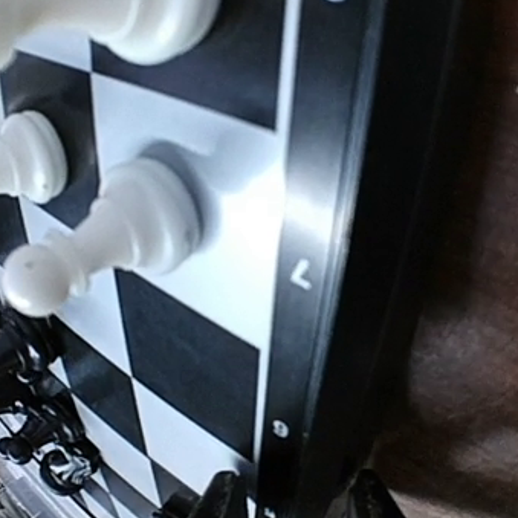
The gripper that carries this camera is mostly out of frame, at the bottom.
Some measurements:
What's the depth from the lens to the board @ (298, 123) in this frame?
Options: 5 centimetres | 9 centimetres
5 centimetres
